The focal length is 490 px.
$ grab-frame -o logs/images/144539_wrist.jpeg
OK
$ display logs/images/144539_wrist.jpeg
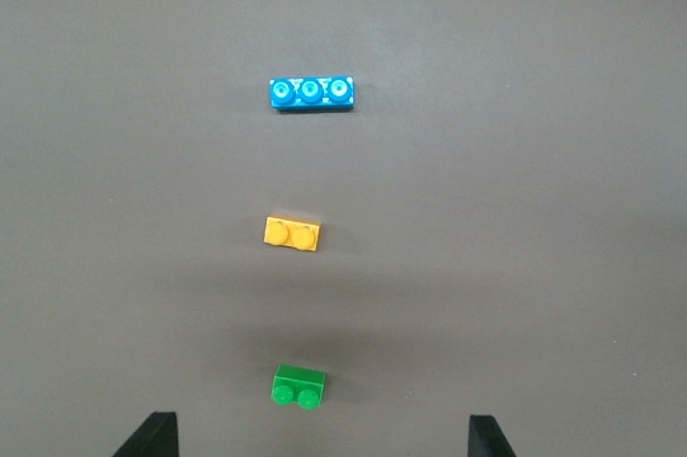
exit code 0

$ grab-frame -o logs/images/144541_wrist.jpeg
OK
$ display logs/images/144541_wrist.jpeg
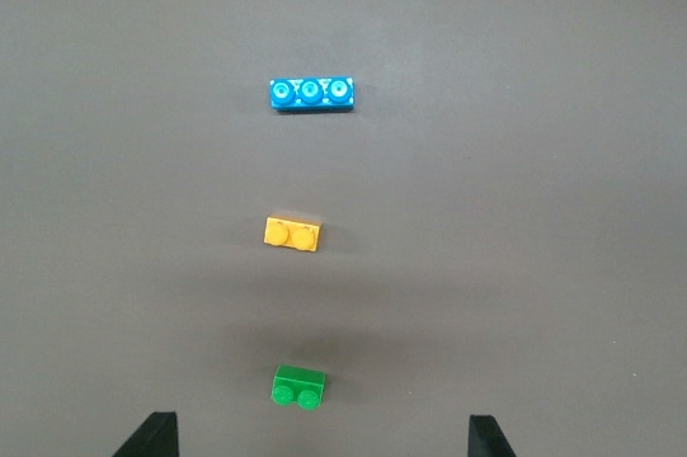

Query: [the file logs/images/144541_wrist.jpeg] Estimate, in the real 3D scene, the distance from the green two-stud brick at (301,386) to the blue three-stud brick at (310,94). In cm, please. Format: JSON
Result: {"answer_cm": 35.2}
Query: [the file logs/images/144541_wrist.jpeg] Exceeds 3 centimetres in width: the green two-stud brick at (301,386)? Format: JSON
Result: {"answer": true}
